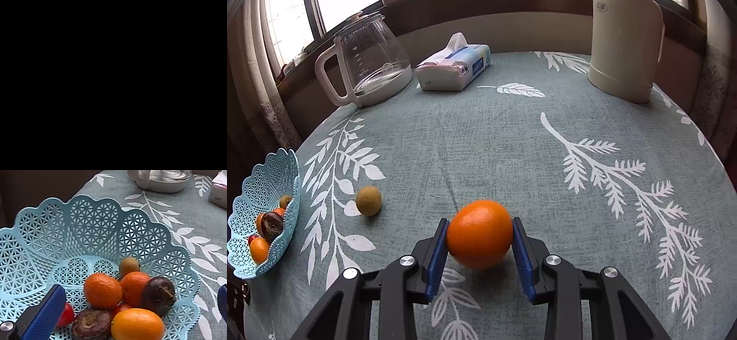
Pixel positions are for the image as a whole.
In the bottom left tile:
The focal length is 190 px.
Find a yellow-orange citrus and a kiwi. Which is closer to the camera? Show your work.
Yellow-orange citrus: at (138, 329), depth ~ 13.5 cm
Kiwi: at (129, 266), depth ~ 21.5 cm
Depths: 13.5 < 21.5
Closer: yellow-orange citrus
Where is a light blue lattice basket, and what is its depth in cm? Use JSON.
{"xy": [93, 213], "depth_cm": 25.1}
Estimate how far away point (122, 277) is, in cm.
21.9
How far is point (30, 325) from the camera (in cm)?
6.9
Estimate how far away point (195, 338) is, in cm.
17.9
